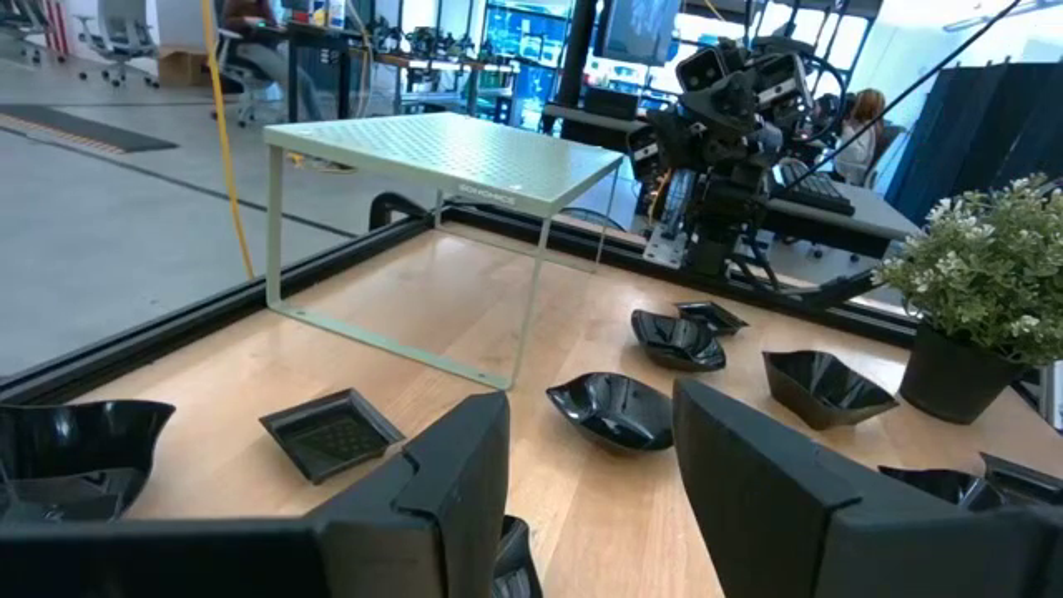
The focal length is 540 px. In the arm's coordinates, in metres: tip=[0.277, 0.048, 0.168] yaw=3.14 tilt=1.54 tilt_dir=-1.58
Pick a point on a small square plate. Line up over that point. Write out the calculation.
Small square plate: at (334, 432)
Spot straight below the gripper: below the picture
Offset right in the picture: about -0.104 m
Offset up in the picture: about 0.179 m
Picture right, in the arm's axes = (cos(yaw), sin(yaw)) = (cos(3.14), sin(3.14)) = (-1.000, 0.002)
Picture up, in the arm's axes = (-sin(yaw), cos(yaw)) = (-0.002, -1.000)
Move = offset right * picture right + offset up * picture up = -0.104 * (-1.000, 0.002) + 0.179 * (-0.002, -1.000) = (0.104, -0.179) m
Target = tip + move = (0.277, 0.048) + (0.104, -0.179) = (0.381, -0.131) m
Distance to move = sqrt(0.104^2 + (-0.179)^2) = 0.207 m
Lined up already (within 0.02 m)? 0.207 >= 0.02, so no
